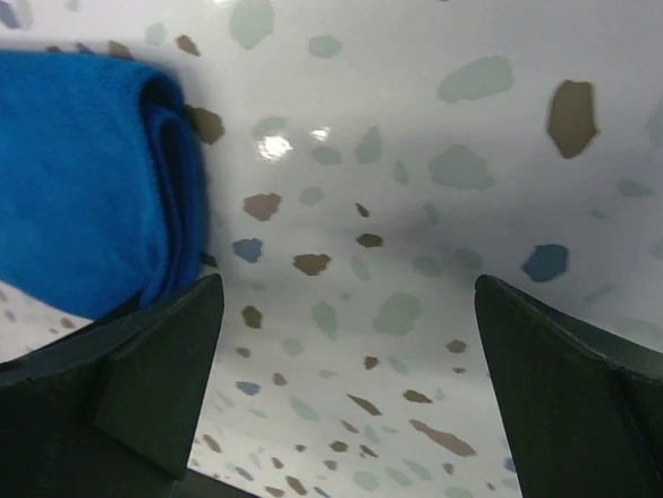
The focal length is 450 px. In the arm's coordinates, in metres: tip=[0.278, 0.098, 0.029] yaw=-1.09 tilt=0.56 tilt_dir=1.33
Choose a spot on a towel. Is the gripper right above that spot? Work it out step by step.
Towel: at (92, 183)
Where the gripper would land: (374, 253)
Offset right in the picture ≈ -0.141 m
Offset up in the picture ≈ 0.006 m
Picture right, in the arm's axes = (cos(yaw), sin(yaw)) = (cos(-1.09), sin(-1.09)) = (0.462, -0.887)
Picture up, in the arm's axes = (-sin(yaw), cos(yaw)) = (0.887, 0.462)
Move = offset right × picture right + offset up × picture up = -0.141 × (0.462, -0.887) + 0.006 × (0.887, 0.462) = (-0.060, 0.128) m
New position = tip + move = (0.278, 0.098) + (-0.060, 0.128) = (0.218, 0.226) m
Distance to move = √((-0.060)² + 0.128²) = 0.141 m
Lined up (within 0.02 m)? 0.141 ≥ 0.02, so no
